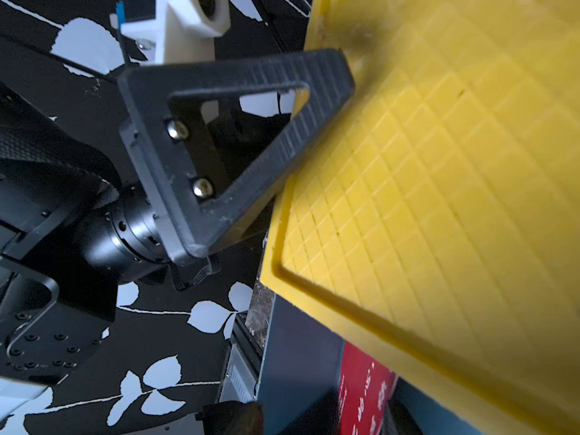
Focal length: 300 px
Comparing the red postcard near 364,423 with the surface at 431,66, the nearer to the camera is the surface at 431,66.
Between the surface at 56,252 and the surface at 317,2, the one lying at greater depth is the surface at 56,252.
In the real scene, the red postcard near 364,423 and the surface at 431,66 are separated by 15.4 cm, point to point.
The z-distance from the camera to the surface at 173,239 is 10.9 cm.
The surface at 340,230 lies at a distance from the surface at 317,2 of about 9.3 cm.
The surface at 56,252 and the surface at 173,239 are 11.3 cm apart.
